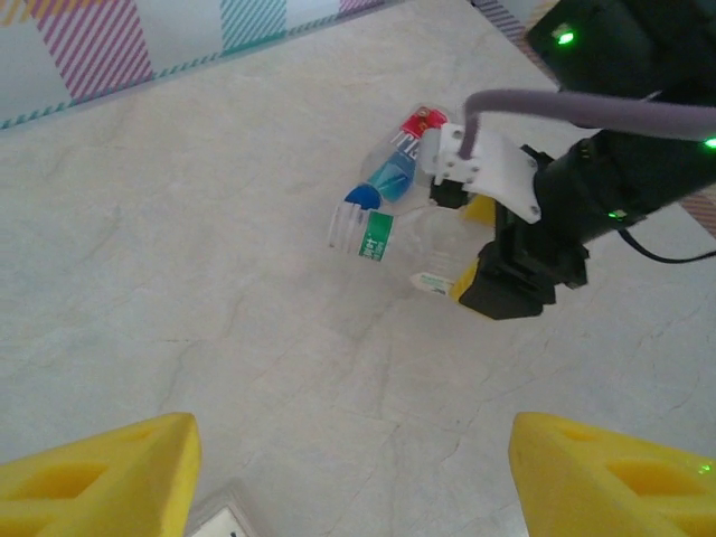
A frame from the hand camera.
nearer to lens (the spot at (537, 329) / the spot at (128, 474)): spot at (128, 474)
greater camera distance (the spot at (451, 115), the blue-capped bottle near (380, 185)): spot at (451, 115)
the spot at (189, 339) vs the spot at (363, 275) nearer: spot at (189, 339)
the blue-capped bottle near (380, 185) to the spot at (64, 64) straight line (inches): 12.8
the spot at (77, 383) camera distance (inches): 13.1
